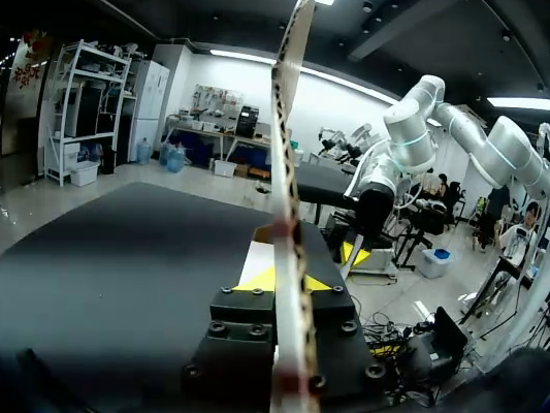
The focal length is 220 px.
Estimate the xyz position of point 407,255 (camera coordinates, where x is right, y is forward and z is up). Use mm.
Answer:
(1471, 2087, -580)

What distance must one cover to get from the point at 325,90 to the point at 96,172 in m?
4.798

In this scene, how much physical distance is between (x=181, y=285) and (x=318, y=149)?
4828mm

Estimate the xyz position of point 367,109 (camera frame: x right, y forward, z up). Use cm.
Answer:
(225.4, 457.7, 232.2)

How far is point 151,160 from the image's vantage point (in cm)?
382.3

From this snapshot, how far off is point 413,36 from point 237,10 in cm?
323.0

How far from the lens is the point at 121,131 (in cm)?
290.0

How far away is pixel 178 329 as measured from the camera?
0.236m

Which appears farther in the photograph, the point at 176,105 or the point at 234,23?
the point at 176,105

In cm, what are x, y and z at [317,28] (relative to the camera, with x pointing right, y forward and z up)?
(78.3, 308.7, 339.3)

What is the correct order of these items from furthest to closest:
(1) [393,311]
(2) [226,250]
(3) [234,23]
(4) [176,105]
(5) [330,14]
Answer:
1. (4) [176,105]
2. (3) [234,23]
3. (5) [330,14]
4. (1) [393,311]
5. (2) [226,250]

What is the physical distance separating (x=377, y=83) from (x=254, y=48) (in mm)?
2849

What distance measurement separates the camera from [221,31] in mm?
3493

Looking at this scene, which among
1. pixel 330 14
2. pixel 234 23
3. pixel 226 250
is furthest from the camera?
pixel 234 23

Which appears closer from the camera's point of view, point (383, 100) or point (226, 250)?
point (226, 250)

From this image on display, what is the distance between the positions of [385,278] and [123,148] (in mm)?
4263

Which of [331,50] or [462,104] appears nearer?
[462,104]

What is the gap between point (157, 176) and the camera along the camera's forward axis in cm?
307.8

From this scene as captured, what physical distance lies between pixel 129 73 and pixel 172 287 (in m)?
4.196

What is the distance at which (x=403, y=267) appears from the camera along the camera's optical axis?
6.745 ft

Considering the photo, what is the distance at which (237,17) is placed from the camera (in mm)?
3092

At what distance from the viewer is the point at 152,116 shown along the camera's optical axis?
353.5 cm

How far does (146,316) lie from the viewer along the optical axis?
0.235 m
